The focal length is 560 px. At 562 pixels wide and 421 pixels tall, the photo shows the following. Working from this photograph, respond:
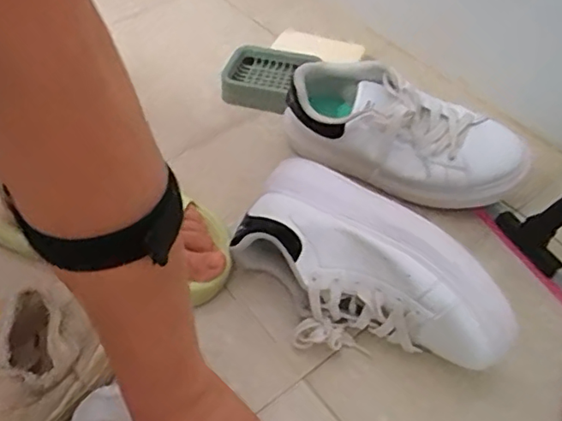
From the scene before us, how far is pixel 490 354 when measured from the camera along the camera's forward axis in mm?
438

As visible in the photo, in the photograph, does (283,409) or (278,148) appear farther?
(278,148)

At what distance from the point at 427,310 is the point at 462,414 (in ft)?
0.340

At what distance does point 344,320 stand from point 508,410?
0.507ft

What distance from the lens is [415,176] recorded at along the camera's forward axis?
0.567 metres

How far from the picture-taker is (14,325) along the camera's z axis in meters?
0.439

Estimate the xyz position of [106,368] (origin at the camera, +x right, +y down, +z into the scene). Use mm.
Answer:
(-140, 127, 454)

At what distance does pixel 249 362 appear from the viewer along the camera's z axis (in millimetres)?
487

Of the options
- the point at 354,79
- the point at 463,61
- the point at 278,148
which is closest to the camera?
the point at 354,79

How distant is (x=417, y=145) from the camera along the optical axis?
0.562 m

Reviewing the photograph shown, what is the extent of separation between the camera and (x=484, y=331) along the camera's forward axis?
43.7 cm

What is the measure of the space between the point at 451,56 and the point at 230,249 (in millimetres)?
481

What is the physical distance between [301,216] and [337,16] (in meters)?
0.490

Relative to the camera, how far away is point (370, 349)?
0.502 metres

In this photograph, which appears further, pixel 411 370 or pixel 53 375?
pixel 411 370

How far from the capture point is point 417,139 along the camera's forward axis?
560 millimetres

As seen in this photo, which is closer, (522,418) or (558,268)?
(522,418)

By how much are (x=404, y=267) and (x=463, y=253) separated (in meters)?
0.047

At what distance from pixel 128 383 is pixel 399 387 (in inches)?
10.17

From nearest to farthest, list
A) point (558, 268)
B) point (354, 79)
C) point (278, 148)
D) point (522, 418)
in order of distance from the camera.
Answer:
point (522, 418) < point (558, 268) < point (354, 79) < point (278, 148)

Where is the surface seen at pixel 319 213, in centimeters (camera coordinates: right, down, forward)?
(3.4, 0.3, 49.4)

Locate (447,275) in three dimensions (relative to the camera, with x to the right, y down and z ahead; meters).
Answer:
(0.132, 0.051, 0.446)

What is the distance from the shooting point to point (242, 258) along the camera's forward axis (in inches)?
21.71
